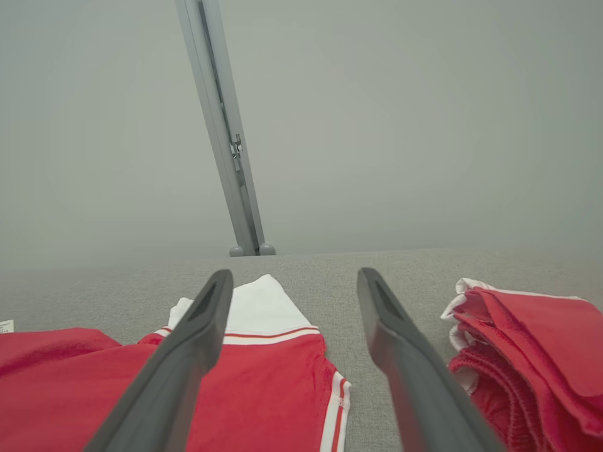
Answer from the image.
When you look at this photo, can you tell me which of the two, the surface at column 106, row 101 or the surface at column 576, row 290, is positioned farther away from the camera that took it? the surface at column 106, row 101
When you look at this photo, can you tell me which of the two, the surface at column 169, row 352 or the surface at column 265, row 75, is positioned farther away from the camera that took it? the surface at column 265, row 75
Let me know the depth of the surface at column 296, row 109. 63 centimetres
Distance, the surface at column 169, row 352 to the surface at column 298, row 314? 25 centimetres
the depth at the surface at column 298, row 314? 31 centimetres
